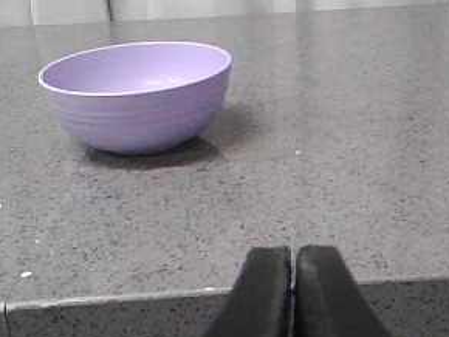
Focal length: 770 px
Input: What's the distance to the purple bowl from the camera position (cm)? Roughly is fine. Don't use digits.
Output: forty-eight centimetres
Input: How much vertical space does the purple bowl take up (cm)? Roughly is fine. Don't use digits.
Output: six centimetres
